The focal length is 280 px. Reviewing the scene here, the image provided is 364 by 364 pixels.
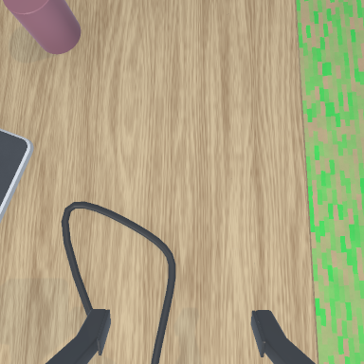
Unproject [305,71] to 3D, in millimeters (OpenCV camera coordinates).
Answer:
(473, -427, 1107)

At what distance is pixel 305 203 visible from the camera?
0.772 feet

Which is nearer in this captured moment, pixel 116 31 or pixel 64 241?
pixel 64 241

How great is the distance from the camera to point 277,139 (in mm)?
246

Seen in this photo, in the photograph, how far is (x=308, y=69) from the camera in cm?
110.7

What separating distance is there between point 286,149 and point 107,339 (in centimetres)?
21.7

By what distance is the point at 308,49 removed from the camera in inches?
44.11

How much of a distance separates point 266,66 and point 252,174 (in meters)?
0.101

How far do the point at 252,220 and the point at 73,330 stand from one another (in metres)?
0.174

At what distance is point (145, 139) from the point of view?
254mm

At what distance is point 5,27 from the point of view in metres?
0.285

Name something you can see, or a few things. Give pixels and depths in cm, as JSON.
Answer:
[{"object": "cylinder", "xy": [47, 23], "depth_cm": 23.7}]

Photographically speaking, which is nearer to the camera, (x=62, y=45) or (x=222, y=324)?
(x=222, y=324)

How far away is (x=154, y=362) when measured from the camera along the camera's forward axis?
21.8 centimetres

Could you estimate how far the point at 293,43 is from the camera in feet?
0.851

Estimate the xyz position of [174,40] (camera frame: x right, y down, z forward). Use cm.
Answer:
(-0.7, -13.5, 26.8)

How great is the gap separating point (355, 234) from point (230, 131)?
0.959 meters
